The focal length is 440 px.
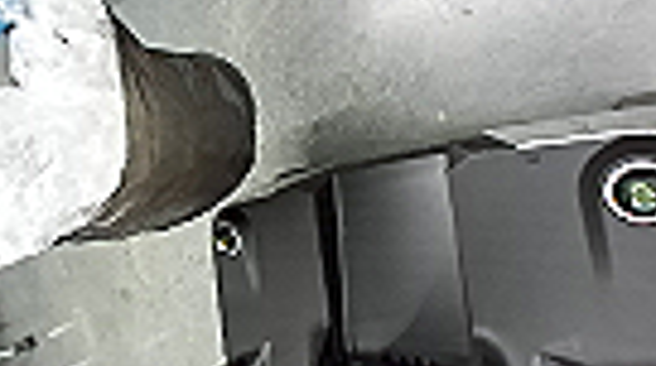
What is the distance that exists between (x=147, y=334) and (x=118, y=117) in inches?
46.11

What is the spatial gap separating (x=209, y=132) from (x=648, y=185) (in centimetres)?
47.3

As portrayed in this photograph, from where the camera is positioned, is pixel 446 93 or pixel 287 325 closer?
pixel 287 325

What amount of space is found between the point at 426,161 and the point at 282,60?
486 millimetres

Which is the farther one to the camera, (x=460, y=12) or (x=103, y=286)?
(x=103, y=286)

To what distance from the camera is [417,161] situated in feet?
1.822

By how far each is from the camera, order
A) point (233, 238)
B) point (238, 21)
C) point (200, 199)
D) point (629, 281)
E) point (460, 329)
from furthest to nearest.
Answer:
point (238, 21), point (233, 238), point (200, 199), point (460, 329), point (629, 281)

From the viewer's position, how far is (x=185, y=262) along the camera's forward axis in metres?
1.221

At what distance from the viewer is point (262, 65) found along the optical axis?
94.6cm

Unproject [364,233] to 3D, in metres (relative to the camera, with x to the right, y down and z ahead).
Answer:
(0.050, 0.069, 0.599)

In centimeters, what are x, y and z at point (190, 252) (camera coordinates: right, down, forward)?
(-37.1, 18.9, 120.3)

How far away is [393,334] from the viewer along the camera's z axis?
0.560 metres

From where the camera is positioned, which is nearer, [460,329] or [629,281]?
[629,281]

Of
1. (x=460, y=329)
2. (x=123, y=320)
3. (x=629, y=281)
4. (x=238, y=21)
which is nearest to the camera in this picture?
(x=629, y=281)

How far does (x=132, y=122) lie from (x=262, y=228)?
27.8 cm

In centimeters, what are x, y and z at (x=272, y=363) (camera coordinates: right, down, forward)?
(-8.0, 26.4, 65.2)

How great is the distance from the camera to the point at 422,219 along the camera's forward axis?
0.545 metres

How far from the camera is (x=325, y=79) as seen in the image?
2.815 feet

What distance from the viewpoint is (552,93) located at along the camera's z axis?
2.096 feet

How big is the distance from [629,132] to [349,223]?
0.352 m

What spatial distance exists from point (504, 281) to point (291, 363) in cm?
33.5

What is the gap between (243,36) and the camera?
96.3 centimetres

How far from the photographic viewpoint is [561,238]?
0.403 metres
